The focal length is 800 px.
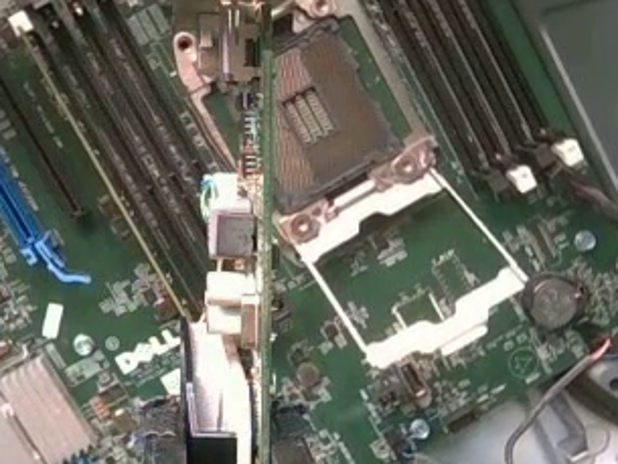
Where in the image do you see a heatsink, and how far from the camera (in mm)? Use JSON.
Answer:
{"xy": [19, 424], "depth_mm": 302}

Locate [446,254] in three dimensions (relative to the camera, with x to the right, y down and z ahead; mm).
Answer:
(54, 9, 332)

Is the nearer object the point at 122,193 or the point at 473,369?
the point at 122,193

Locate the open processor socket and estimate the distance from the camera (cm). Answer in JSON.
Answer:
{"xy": [343, 140], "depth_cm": 31.5}

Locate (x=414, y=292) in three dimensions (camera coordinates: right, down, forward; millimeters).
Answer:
(41, 24, 332)

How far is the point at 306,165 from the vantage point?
0.31m

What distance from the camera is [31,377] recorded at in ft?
0.99

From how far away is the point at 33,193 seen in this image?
294mm

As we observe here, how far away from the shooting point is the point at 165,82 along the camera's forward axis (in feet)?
0.98

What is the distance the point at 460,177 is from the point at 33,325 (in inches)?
7.02

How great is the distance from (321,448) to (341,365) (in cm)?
3.6

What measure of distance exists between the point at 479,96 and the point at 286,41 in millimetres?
78

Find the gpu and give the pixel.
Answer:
(232,292)

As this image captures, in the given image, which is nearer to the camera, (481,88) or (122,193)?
(122,193)

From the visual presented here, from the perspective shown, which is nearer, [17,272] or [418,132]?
[17,272]

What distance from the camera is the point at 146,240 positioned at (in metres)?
0.30

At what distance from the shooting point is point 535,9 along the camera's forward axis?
314 millimetres

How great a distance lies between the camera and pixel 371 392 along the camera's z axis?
13.13 inches

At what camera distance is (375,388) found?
333mm
